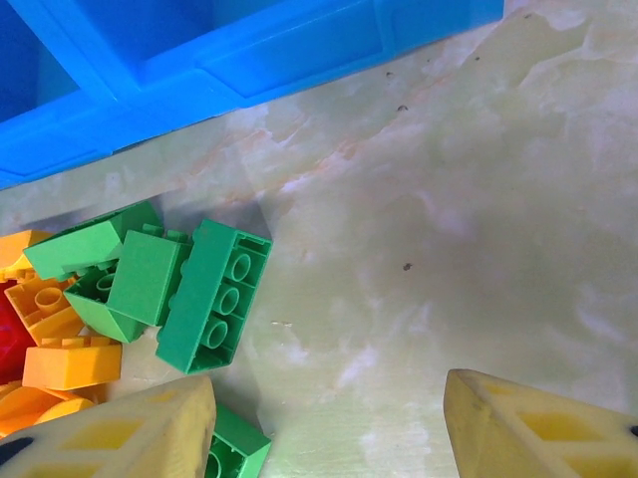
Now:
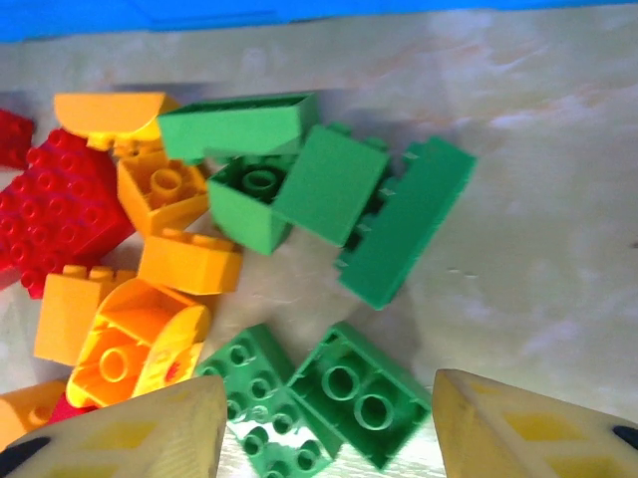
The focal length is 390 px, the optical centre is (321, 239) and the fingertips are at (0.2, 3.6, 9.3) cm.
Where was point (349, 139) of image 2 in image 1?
[151, 237]
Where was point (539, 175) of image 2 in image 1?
[323, 224]
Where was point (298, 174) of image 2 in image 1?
[119, 273]
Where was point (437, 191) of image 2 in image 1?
[212, 263]
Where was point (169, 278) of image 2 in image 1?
[44, 380]
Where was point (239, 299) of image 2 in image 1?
[124, 384]
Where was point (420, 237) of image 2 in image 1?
[206, 305]
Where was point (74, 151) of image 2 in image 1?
out of view
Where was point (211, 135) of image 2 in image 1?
[63, 255]
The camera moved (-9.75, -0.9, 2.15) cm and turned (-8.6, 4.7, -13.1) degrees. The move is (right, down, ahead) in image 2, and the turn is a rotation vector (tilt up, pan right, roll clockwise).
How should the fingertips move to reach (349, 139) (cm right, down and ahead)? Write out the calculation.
In image 1: (151, 237)
Lens distortion: small
Corrected for the turn = (151, 237) rotated by (8.6, -4.7, 13.1) degrees = (120, 132)
Disparity in x = 120 - 349 = -229 px
Pixels from centre = 120 - 321 = -201 px
Depth = (focal length × move right - pixels from centre × move ahead) / disparity = (390 × (-9.75) - (-201) × 2.15) / (-229) = (-3802.5 - (-432.15)) / (-229) = -3370.35 / (-229) = 14.7 cm
Right of the camera = (x - centre x) × depth / focal length = (349 - 321) × 14.7 / 390 = 1.1 cm
Down from the camera = (y - centre y) × depth / focal length = (139 - 239) × 14.7 / 390 = -3.8 cm
Offset = (right, down, depth) - fingertips = (1.1, -3.8, 14.7) - (0.2, 3.6, 9.3) = (0.9, -7.4, 5.4) cm
Between the fingers? no
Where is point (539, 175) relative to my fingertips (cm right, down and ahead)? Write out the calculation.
In image 1: (323, 224)
Lens distortion: small
Corrected for the turn = (323, 224) rotated by (8.6, -4.7, 13.1) degrees = (301, 162)
Disparity in x = 301 - 539 = -238 px
Pixels from centre = 301 - 321 = -20 px
Depth = (focal length × move right - pixels from centre × move ahead) / disparity = (390 × (-9.75) - (-20) × 2.15) / (-238) = (-3802.5 - (-43)) / (-238) = -3759.5 / (-238) = 15.8 cm
Right of the camera = (x - centre x) × depth / focal length = (539 - 321) × 15.8 / 390 = 8.8 cm
Down from the camera = (y - centre y) × depth / focal length = (175 - 239) × 15.8 / 390 = -2.6 cm
Offset = (right, down, depth) - fingertips = (8.8, -2.6, 15.8) - (0.2, 3.6, 9.3) = (8.6, -6.2, 6.5) cm
Between the fingers? no
